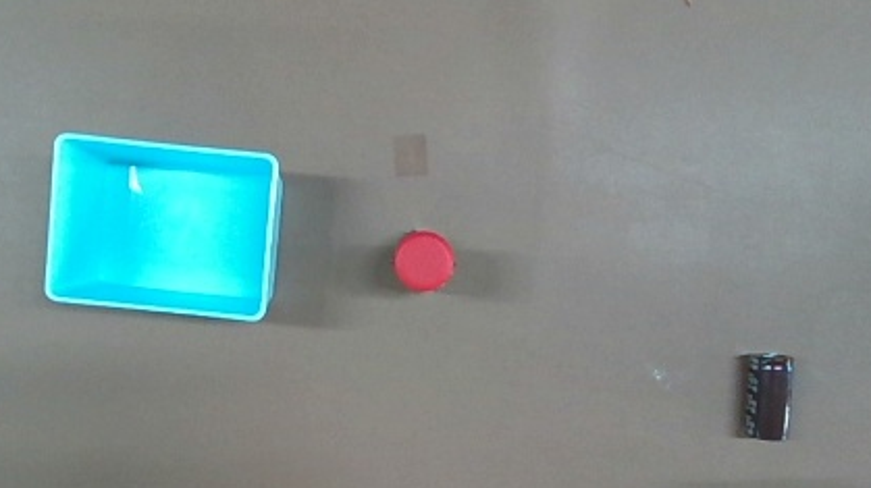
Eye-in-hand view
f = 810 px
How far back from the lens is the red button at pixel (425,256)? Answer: Its depth is about 51.8 centimeters.
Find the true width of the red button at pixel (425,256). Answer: My estimate is 3.7 centimeters.
